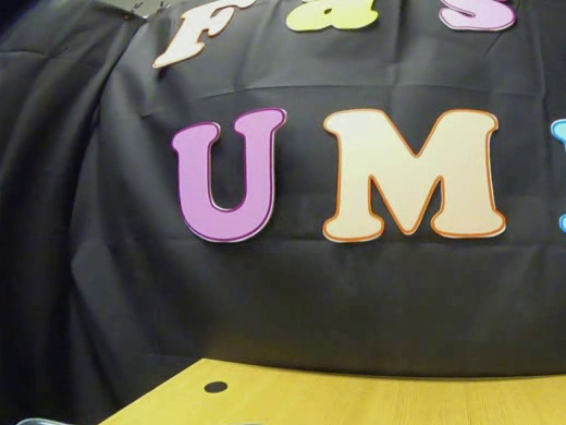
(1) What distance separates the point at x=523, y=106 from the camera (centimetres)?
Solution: About 62.3 centimetres
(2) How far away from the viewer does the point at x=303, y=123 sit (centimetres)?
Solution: About 76.3 centimetres
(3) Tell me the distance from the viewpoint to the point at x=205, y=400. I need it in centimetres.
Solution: About 64.5 centimetres
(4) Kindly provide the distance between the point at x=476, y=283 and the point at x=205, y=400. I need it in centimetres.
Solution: About 63.7 centimetres
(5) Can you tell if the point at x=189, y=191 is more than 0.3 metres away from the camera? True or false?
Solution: True
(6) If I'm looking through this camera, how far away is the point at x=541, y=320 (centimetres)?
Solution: About 54.2 centimetres
